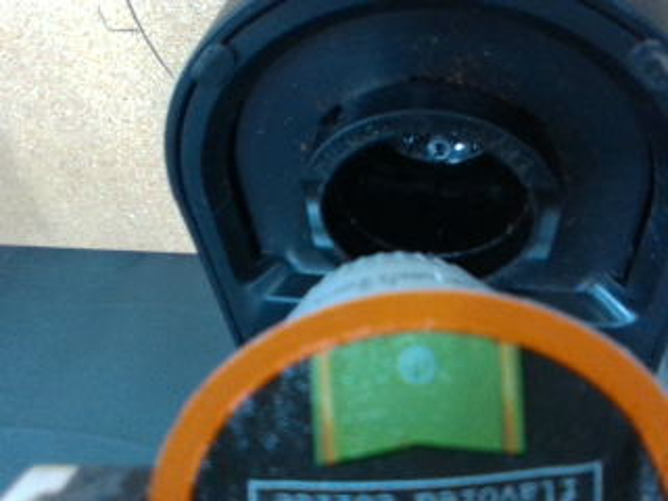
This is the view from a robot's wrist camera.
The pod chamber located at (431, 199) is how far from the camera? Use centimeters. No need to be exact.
18 cm

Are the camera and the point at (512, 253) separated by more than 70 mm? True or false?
true

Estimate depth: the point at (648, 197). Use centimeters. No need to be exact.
14 cm

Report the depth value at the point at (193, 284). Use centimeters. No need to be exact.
59 cm

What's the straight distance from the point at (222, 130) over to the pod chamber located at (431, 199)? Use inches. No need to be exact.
3 in

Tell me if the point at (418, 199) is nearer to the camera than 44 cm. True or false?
true

